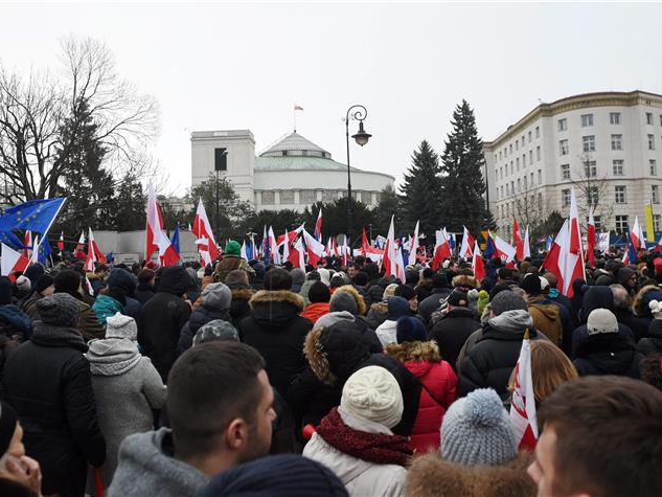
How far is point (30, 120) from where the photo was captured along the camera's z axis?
29019 millimetres

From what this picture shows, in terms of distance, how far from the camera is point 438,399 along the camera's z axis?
4.00m

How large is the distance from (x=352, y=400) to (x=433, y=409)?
1.24 meters

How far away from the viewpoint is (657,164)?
2877 inches

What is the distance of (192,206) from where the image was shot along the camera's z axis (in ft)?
201

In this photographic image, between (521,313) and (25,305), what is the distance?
5.06 m

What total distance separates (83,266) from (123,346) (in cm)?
951

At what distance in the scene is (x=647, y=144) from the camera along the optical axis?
234 feet

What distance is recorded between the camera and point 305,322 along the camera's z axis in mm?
4796

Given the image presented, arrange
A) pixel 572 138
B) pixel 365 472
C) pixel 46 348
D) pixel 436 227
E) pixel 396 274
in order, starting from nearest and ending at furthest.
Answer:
1. pixel 365 472
2. pixel 46 348
3. pixel 396 274
4. pixel 436 227
5. pixel 572 138

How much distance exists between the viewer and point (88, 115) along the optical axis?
31.8 metres

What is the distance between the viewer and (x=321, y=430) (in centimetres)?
279

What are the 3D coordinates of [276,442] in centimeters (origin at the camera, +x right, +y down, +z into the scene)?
(-28, 101, 310)

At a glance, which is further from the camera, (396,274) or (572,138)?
(572,138)

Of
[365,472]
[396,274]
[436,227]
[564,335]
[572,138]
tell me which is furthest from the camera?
[572,138]

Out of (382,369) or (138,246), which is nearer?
(382,369)

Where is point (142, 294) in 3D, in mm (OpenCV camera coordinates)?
(-2501, 612, 7841)

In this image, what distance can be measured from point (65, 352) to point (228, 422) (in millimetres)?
2342

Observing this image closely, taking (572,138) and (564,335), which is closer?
(564,335)

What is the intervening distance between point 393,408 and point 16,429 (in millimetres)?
1622

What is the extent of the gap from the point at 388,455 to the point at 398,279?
768cm

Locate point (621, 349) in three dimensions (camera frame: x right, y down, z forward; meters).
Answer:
(2.05, 0.72, 4.31)

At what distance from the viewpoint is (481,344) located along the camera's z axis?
4.29m
